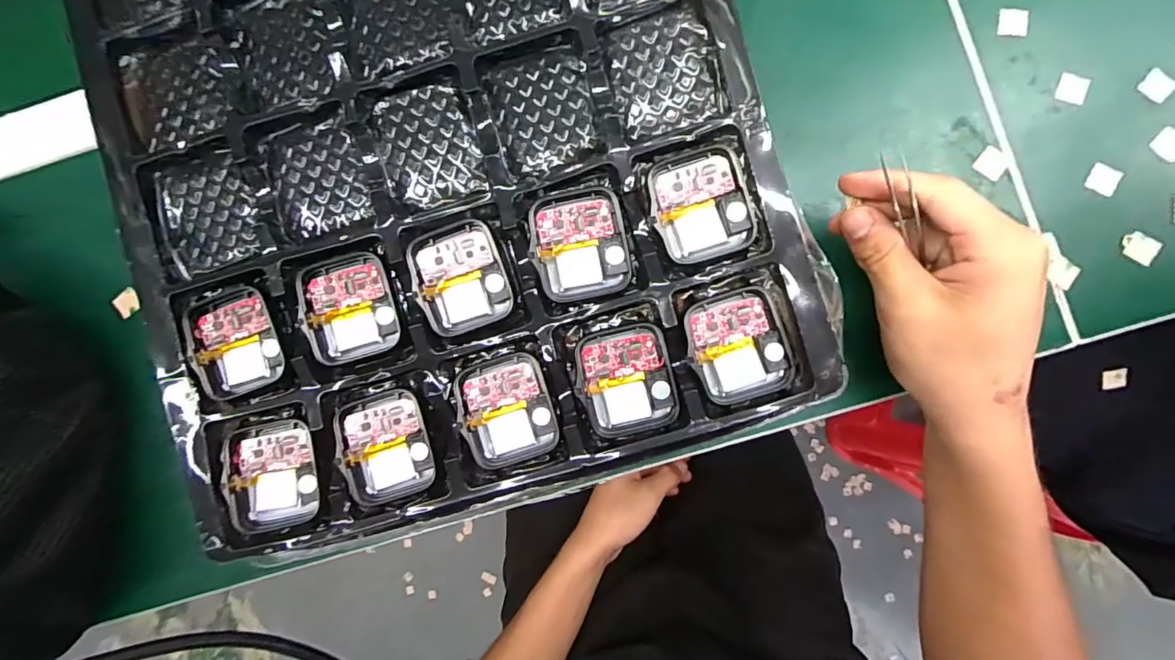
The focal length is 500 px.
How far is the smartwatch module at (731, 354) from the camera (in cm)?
20.1
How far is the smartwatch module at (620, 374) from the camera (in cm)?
20.3
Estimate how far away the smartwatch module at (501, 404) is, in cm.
20.7
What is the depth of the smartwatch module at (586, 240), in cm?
20.2
